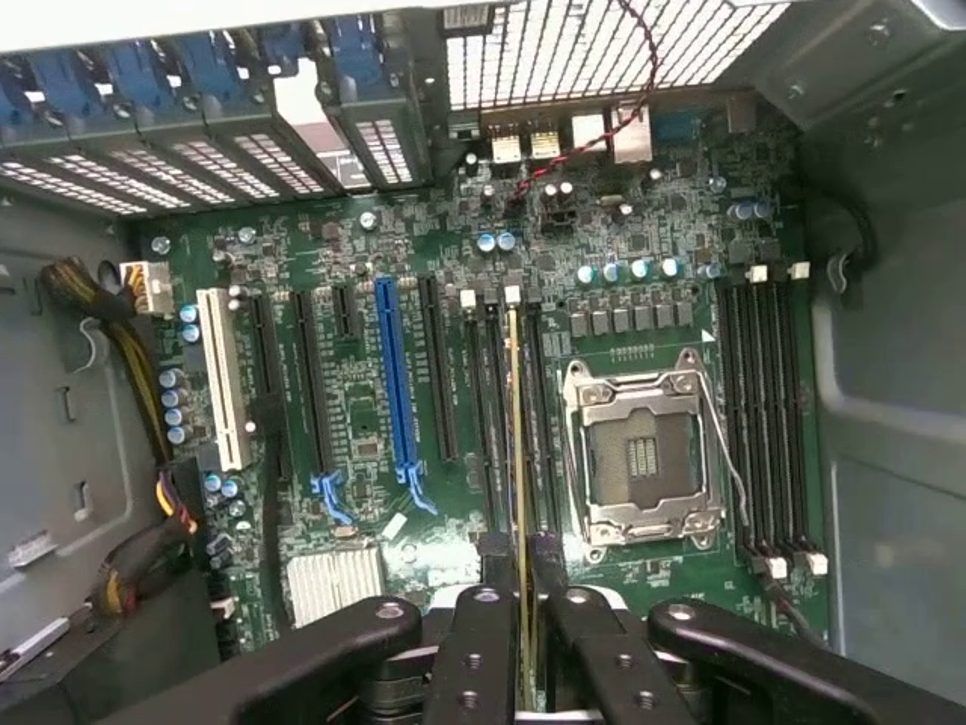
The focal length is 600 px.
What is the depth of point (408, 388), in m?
0.290
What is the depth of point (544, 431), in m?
0.293
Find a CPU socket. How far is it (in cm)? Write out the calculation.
Position in the image: (642, 444)
Opposite edges: (635, 375), (650, 539)
Span in the image = sqrt((650 - 635)^2 + (539 - 375)^2) = 165 px
True span ≈ 8.2 cm
Depth = focal length * true span / span in the image = 600 * 8.2 / 165 = 29.8 cm
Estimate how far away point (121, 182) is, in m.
0.223
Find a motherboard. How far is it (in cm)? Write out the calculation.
Position in the image: (347, 366)
Opposite edges: (170, 408), (812, 368)
Span in the image = sqrt((812 - 170)^2 + (408 - 368)^2) = 643 px
True span ≈ 31.7 cm
Depth = focal length * true span / span in the image = 600 * 31.7 / 643 = 29.6 cm
